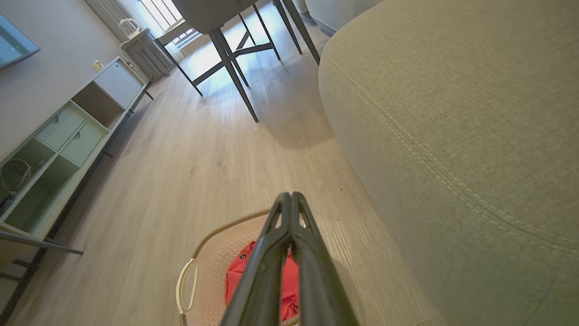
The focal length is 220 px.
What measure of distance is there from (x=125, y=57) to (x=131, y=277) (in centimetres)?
285.4

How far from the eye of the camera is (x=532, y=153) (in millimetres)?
162

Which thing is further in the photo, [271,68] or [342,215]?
[271,68]

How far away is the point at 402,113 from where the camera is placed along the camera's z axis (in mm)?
257

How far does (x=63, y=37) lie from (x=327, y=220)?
10.122ft

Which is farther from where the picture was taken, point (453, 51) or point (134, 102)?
point (134, 102)

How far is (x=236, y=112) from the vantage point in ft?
4.232

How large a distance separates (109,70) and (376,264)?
263.1 centimetres

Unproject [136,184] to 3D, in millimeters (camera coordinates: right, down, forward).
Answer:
(-887, 139, 1291)

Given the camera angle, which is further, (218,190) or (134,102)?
(134,102)

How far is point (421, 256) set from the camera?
0.880ft

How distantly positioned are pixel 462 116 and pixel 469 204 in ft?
0.276

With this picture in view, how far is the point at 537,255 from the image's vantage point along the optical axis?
14.3cm

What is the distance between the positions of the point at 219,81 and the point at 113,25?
6.564 ft

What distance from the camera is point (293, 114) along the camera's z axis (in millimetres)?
998

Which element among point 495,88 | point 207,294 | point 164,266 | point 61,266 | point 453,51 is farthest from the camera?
point 61,266

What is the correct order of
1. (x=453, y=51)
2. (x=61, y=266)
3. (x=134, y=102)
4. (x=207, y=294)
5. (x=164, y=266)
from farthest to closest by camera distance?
(x=134, y=102) > (x=61, y=266) > (x=164, y=266) > (x=207, y=294) > (x=453, y=51)

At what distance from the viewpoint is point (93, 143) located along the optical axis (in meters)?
1.583

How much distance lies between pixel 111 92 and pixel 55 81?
0.449 metres

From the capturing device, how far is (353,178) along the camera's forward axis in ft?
2.070

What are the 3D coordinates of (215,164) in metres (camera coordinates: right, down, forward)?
(-0.338, 0.015, 1.031)

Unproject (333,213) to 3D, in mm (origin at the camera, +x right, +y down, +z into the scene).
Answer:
(119, 141, 590)

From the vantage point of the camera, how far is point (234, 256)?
1.866 ft
